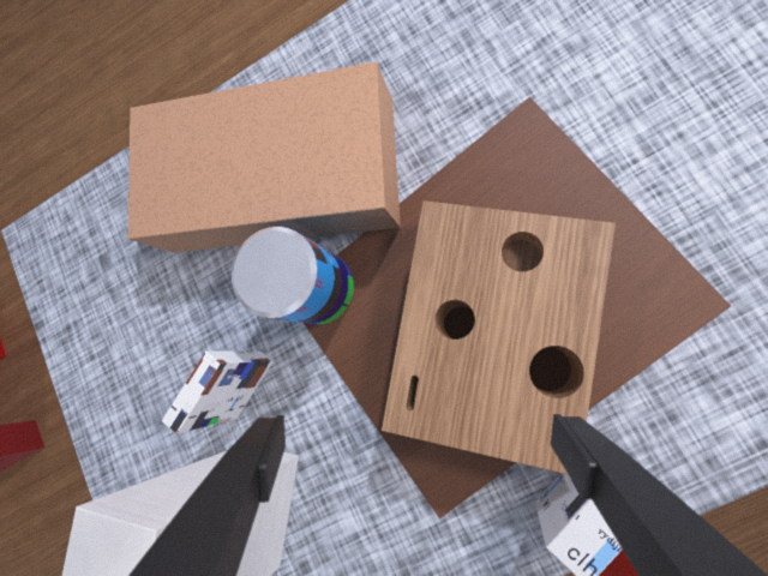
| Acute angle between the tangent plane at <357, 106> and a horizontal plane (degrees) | 0 |
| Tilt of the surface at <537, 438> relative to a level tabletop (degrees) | 0 |
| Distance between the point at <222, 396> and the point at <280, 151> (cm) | 22.7 |
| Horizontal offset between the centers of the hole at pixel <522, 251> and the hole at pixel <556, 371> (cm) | 9.6 |
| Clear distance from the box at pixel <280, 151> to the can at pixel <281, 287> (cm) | 1.6 |
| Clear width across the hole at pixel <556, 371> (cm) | 4.0 |
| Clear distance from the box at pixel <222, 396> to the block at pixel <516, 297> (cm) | 13.7 |
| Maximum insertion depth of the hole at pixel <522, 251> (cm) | 3.2 |
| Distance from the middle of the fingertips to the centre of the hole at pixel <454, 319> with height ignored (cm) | 4.7 |
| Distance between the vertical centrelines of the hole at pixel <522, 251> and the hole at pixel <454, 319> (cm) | 7.6 |
